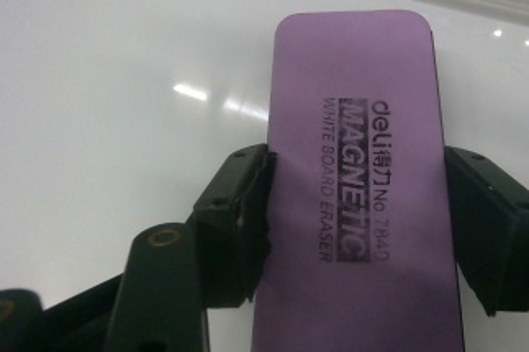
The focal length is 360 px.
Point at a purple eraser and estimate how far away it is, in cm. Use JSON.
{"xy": [359, 293], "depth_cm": 7.9}
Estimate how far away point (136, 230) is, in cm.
12.5
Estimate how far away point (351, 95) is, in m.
0.093
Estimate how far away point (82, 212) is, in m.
0.128
